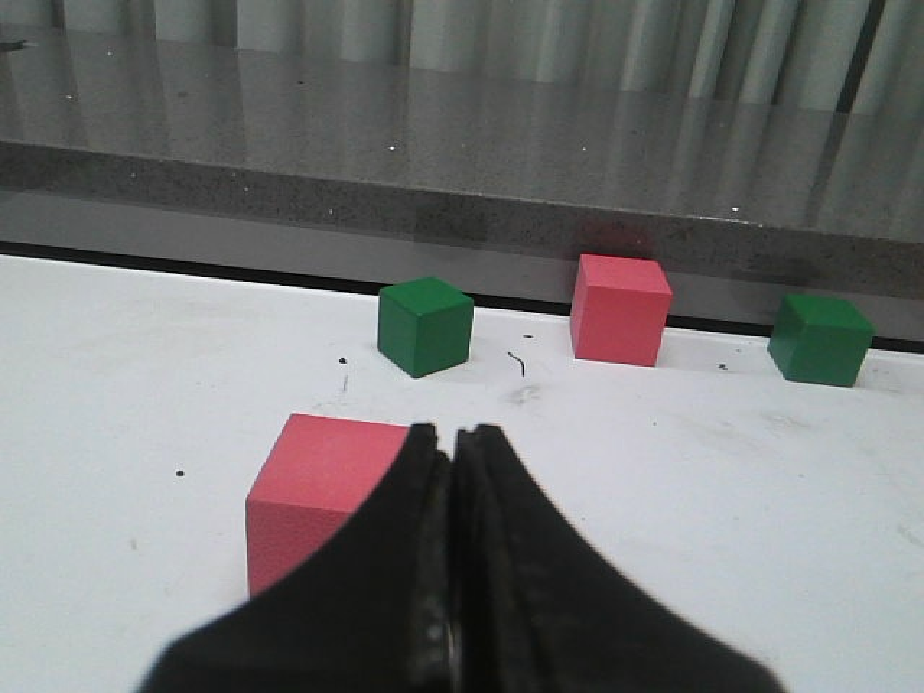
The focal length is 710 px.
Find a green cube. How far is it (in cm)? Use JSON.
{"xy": [425, 314], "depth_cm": 46.0}
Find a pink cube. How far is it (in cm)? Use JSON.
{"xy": [624, 295], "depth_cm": 49.6}
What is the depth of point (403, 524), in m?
0.08
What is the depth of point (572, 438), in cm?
43.5
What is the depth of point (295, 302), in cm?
56.5
